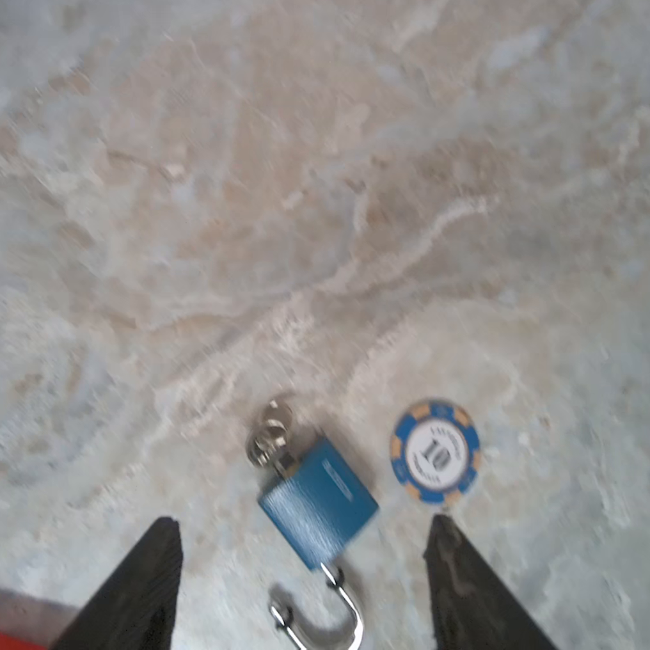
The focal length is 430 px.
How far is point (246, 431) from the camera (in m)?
0.19
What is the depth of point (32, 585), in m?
0.18
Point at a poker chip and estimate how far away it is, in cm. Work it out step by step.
Location: (435, 443)
Edge pixels: (390, 451), (480, 451)
Apparent size = 480 - 390 = 90 px
Physical size ≈ 4.0 cm
Distance from the camera = focal length × physical size / apparent size = 430 × 4.0 / 90 = 19.1 cm
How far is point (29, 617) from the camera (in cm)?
17.6
